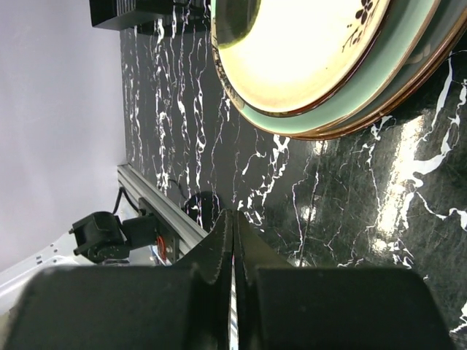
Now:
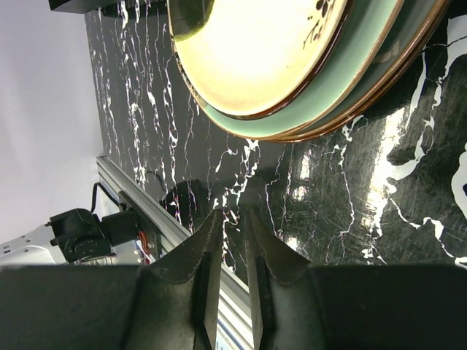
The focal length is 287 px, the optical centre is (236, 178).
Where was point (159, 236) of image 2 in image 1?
[178, 241]
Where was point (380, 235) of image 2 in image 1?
[406, 227]
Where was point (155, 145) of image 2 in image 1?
[181, 151]
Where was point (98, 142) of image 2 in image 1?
[121, 151]
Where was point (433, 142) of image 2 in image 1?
[459, 138]
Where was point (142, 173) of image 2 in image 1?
[165, 179]
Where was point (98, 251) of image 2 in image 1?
[119, 256]
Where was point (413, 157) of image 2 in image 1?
[439, 153]
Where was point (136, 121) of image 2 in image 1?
[163, 129]
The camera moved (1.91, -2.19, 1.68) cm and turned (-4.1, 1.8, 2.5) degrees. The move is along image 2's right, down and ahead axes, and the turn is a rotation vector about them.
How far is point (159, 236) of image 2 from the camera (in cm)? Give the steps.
In image 1: (178, 241)
Lens distortion: small
With the camera's turn undone = (178, 241) rotated by (4.1, -1.8, -2.5) degrees = (172, 223)
Parallax in x = 172 − 159 = 13 px
Pixels from centre = 172 − 236 = -64 px
Depth = (focal length × move right − pixels from centre × move ahead) ÷ parallax = (287 × 1.91 − (-64) × 1.68) ÷ 13 = (548.17 − (-107.52)) ÷ 13 = 655.69 ÷ 13 = 50.4 cm
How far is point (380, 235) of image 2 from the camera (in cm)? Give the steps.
In image 1: (406, 227)
Lens distortion: small
With the camera's turn undone = (406, 227) rotated by (4.1, -1.8, -2.5) degrees = (394, 198)
Parallax in y = 198 − 235 = -37 px
Pixels from centre = 198 − 178 = 20 px
Depth = (focal length × move down − pixels from centre × move ahead) ÷ parallax = (287 × (-2.19) − 20 × 1.68) ÷ (-37) = (-628.53 − 33.6) ÷ (-37) = -662.13 ÷ (-37) = 17.9 cm
